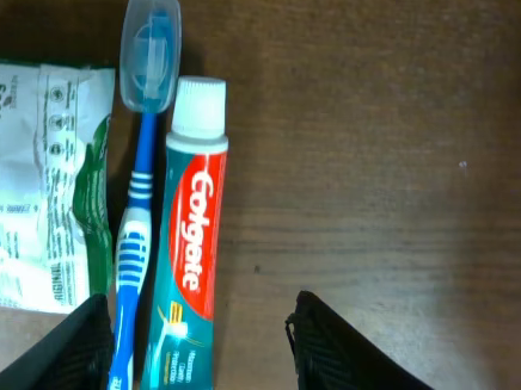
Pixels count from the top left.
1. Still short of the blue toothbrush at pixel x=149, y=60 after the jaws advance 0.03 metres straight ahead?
Yes
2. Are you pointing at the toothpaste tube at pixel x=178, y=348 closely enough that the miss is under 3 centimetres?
No
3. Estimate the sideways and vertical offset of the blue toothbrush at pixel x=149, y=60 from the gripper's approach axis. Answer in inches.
0.6 left, then 2.1 up
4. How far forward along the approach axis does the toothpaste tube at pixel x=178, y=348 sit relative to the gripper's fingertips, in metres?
0.037
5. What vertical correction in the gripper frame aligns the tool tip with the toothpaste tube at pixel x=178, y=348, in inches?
2.2 down
